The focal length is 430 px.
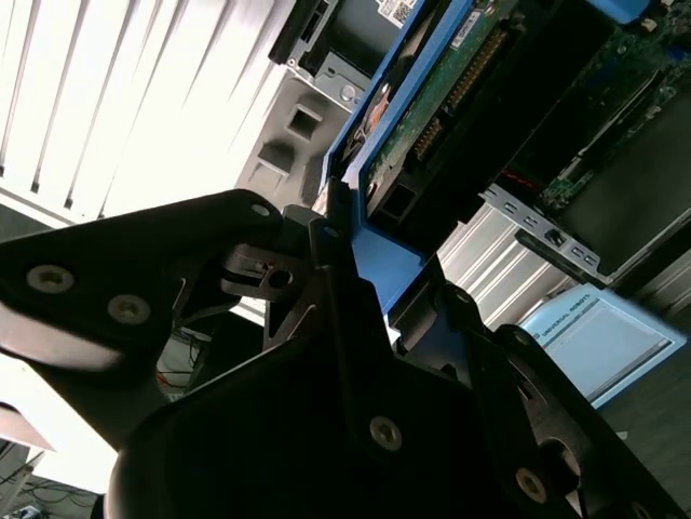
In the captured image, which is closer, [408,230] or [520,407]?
[520,407]

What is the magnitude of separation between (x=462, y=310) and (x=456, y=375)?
0.028m

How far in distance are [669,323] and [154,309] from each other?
2.310ft

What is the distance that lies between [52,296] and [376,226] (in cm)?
8.7

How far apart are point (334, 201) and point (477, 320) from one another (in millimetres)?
57

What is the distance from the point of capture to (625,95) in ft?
1.223

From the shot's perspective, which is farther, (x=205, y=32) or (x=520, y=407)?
(x=205, y=32)

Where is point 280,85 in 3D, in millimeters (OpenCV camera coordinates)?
(-67, -179, 446)

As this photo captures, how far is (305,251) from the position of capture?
0.365 feet

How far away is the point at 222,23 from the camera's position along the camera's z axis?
0.415m

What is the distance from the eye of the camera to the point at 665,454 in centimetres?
215.1

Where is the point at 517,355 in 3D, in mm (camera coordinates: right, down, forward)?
(46, 26, 112)

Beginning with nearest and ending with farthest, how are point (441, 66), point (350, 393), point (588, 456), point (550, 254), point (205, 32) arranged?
point (350, 393)
point (588, 456)
point (441, 66)
point (550, 254)
point (205, 32)

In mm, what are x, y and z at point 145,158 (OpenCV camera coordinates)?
(-229, -113, 488)

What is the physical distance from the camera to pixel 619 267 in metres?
0.366

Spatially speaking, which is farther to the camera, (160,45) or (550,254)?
(160,45)

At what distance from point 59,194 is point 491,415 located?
57.9 cm

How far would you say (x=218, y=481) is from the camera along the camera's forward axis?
0.054m

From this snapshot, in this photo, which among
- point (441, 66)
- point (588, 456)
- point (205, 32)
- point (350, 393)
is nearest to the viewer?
point (350, 393)

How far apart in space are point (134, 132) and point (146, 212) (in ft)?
1.465

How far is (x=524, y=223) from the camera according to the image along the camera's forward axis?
0.337 meters

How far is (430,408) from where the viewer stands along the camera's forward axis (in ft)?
0.255

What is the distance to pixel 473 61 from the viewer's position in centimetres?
11.1
